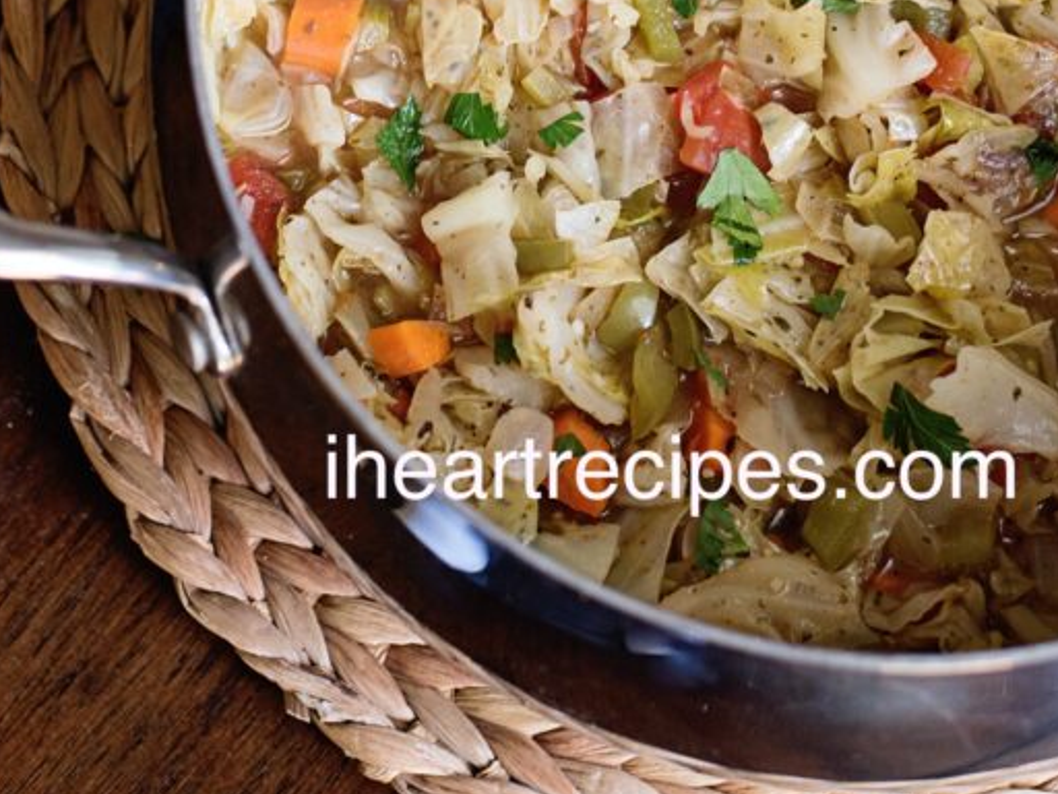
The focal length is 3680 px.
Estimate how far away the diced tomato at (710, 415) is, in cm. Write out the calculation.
Edges: (700, 371), (690, 453)
True size ≈ 2.1 cm
Size in the image = √((700 - 690)² + (453 - 371)²) = 83 px
Depth = focal length · true size / size in the image = 3680 · 2.1 / 83 = 93.1 cm
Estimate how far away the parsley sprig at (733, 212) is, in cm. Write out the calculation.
Edges: (727, 149), (748, 261)
True size ≈ 2.9 cm
Size in the image = √((748 - 727)² + (261 - 149)²) = 114 px
Depth = focal length · true size / size in the image = 3680 · 2.9 / 114 = 93.6 cm
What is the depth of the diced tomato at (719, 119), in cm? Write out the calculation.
Edges: (710, 64), (709, 174)
True size ≈ 2.8 cm
Size in the image = √((710 - 709)² + (174 - 64)²) = 110 px
Depth = focal length · true size / size in the image = 3680 · 2.8 / 110 = 93.7 cm
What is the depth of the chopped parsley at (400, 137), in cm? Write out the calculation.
Edges: (411, 98), (410, 188)
True size ≈ 2.3 cm
Size in the image = √((411 - 410)² + (188 - 98)²) = 90 px
Depth = focal length · true size / size in the image = 3680 · 2.3 / 90 = 94.0 cm
